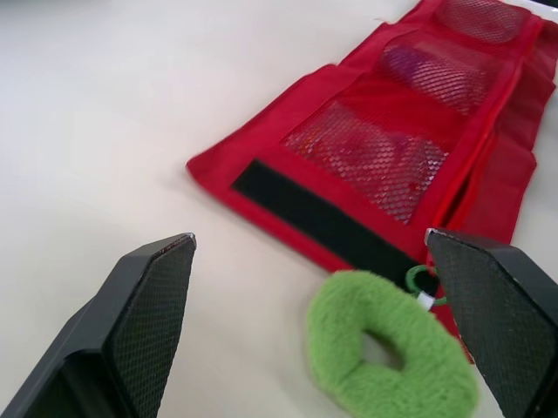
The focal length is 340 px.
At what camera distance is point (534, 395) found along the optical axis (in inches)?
2.38

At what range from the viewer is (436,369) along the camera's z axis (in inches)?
5.08

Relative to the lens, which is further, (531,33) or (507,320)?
(531,33)

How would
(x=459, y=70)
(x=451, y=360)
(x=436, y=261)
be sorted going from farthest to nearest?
(x=459, y=70), (x=451, y=360), (x=436, y=261)

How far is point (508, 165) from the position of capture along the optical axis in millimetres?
230

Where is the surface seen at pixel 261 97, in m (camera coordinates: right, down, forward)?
(-0.015, -0.085, 0.257)

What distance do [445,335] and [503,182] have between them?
0.133 meters

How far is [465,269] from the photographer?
83 millimetres

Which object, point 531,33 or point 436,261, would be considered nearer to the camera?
point 436,261

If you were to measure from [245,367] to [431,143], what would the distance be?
18.1 centimetres

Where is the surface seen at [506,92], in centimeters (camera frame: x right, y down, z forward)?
(17.9, -9.4, 26.8)

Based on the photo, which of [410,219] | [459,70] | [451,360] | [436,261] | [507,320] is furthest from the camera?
[459,70]

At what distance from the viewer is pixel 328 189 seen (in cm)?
19.4

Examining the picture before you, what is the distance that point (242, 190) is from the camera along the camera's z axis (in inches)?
7.40

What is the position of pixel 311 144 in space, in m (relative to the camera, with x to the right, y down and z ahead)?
(0.019, -0.041, 0.214)

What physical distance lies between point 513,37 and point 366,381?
382 millimetres

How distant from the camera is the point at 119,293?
0.212 ft

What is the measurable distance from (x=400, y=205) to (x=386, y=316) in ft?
0.237

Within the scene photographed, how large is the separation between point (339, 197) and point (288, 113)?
7.6 cm

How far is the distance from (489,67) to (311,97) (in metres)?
0.173

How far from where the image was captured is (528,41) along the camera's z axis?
1.082ft

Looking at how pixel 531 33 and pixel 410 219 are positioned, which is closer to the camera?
pixel 410 219

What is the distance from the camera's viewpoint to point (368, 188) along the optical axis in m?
0.197
